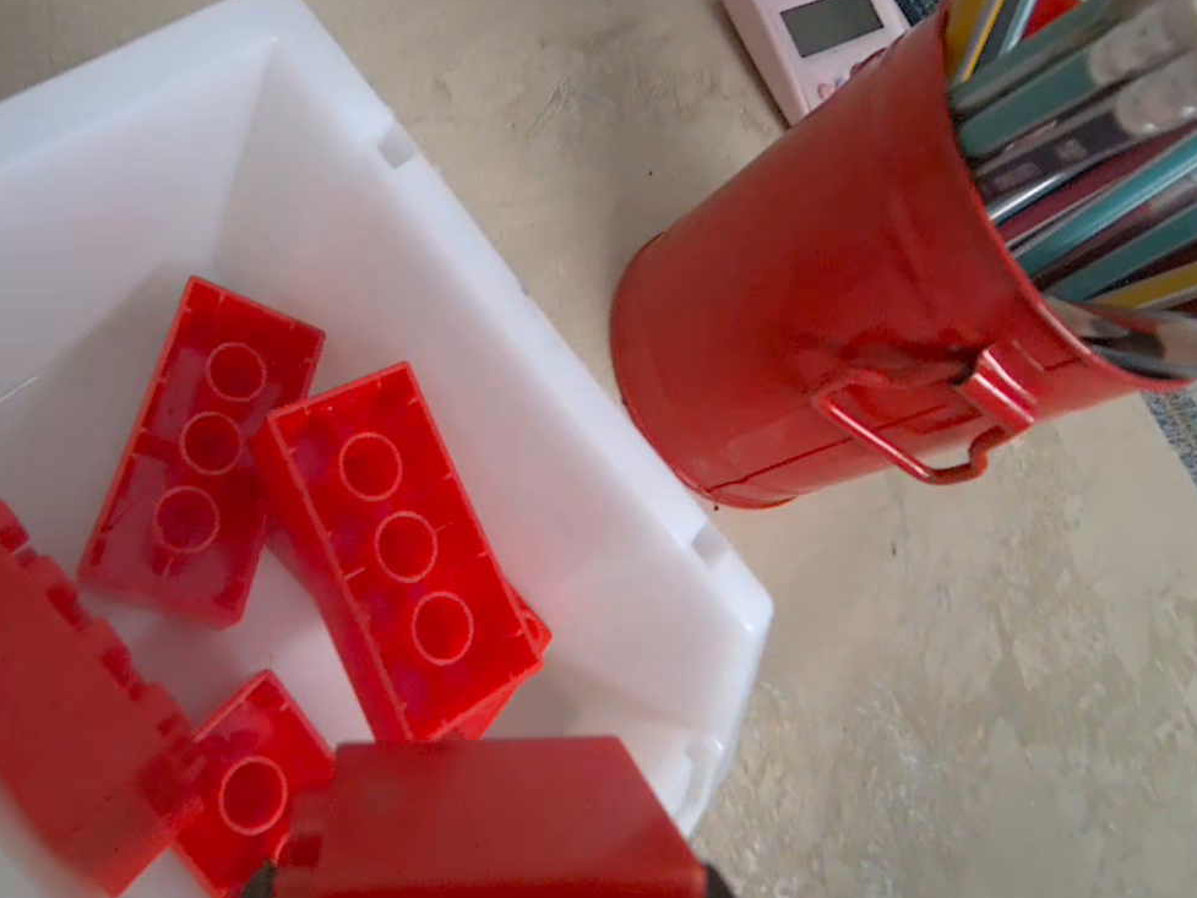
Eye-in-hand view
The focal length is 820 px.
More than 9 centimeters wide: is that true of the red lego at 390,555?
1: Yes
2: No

2

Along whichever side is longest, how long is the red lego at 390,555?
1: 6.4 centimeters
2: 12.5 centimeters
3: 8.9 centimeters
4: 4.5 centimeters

1

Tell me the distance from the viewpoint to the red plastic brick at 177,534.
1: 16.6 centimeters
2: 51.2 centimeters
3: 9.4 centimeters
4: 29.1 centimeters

1

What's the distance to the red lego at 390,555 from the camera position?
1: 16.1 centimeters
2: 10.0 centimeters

1

